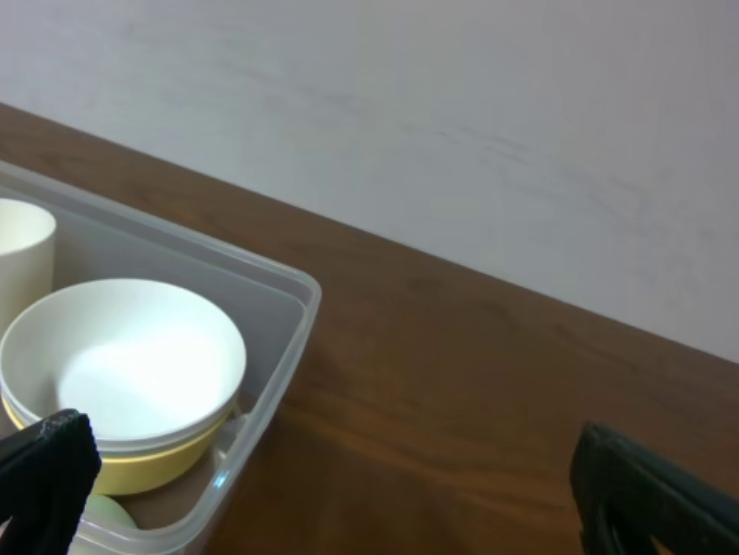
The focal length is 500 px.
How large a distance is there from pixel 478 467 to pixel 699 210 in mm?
387

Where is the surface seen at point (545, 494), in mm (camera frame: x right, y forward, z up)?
(119, 349, -147)

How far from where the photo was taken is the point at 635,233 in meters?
0.566

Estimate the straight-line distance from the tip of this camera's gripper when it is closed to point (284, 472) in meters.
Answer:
0.221

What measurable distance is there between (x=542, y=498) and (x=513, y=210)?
325mm

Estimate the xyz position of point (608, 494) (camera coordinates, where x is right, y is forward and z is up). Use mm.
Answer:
(40, 87, -36)

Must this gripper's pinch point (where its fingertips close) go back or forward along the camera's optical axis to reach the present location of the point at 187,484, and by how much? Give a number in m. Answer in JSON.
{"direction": "forward", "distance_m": 0.170}

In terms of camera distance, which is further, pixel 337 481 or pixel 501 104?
pixel 501 104

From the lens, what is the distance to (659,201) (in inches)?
21.52

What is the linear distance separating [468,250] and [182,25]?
419mm

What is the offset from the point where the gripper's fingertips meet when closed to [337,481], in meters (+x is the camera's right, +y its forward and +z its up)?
(-0.011, 0.208, -0.089)

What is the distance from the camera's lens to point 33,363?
9.40 inches

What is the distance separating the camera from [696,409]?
505 millimetres

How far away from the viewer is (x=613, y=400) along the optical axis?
472 mm

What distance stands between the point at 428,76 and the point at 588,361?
0.333m

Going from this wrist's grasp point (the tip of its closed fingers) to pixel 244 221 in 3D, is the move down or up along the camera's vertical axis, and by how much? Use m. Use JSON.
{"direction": "up", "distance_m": 0.097}

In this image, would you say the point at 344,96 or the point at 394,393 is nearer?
the point at 394,393

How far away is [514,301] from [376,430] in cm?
29.8

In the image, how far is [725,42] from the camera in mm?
477

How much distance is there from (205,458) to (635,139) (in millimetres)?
498

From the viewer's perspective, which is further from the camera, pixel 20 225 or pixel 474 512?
pixel 474 512

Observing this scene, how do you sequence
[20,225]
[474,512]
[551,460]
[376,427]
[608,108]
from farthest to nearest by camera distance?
1. [608,108]
2. [551,460]
3. [376,427]
4. [474,512]
5. [20,225]

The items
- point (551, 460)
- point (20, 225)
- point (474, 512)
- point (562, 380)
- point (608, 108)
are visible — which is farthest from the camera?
point (608, 108)

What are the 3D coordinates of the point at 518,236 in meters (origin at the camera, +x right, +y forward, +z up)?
(0.169, 0.589, 0.047)

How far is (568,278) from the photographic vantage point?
60.1 cm

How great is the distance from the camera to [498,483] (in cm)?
34.3

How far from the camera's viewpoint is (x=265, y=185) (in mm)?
613
